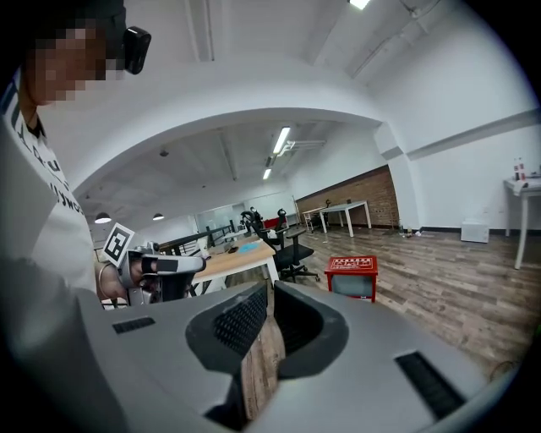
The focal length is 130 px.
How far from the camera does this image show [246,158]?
4.776 metres

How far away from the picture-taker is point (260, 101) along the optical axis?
1.147m

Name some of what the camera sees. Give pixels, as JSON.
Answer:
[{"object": "red box", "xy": [352, 276]}]

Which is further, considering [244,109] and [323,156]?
[323,156]

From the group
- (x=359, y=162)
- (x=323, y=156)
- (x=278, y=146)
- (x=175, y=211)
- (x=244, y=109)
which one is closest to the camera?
(x=244, y=109)

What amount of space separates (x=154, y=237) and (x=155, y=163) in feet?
14.106

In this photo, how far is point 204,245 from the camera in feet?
4.080

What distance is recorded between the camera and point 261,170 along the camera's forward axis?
6.313m

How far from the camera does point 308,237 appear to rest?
3990mm

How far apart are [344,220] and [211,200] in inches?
230.48

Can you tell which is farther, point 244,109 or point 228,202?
point 228,202

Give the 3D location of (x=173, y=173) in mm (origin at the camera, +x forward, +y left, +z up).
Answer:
(4171, 3722, 1774)

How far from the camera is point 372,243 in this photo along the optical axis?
2071mm

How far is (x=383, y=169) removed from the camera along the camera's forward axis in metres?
2.148

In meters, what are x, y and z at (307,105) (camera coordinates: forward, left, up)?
(1.249, -0.474, 1.419)

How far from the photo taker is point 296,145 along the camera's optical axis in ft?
11.278

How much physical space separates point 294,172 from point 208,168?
4.073 m

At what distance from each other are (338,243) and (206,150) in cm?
460.0
